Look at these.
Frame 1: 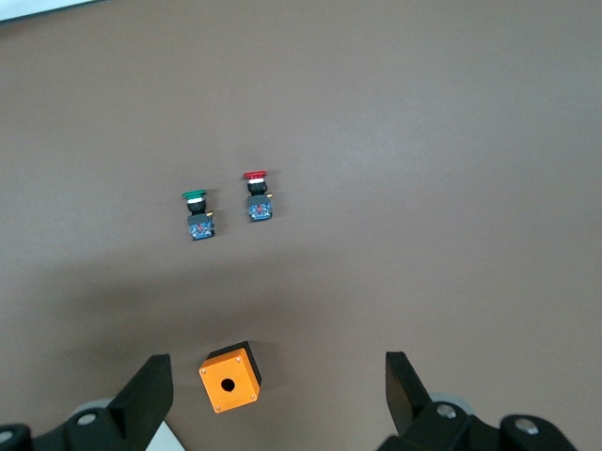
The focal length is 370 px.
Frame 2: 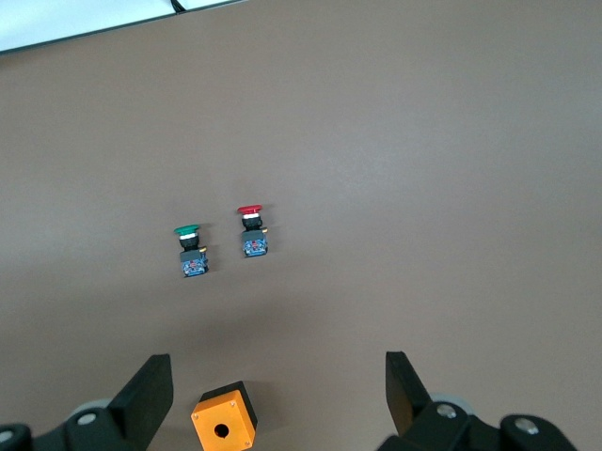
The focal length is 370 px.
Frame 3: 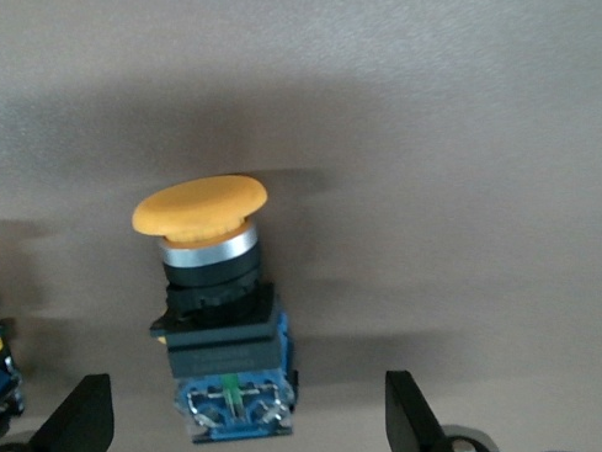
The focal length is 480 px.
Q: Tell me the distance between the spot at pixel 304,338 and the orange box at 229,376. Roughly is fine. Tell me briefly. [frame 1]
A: Just about 14 cm.
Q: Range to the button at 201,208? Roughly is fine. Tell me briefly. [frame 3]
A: It's 14 cm away.
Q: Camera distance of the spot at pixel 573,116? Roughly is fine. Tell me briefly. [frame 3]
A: 15 cm from the camera.
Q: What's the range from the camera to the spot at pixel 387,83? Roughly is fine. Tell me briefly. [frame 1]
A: It's roughly 59 cm from the lens.
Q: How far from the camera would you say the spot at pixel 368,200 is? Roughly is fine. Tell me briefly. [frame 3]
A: That's 16 cm.
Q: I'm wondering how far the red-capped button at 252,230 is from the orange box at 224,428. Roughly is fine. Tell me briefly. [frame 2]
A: Best guess: 31 cm.
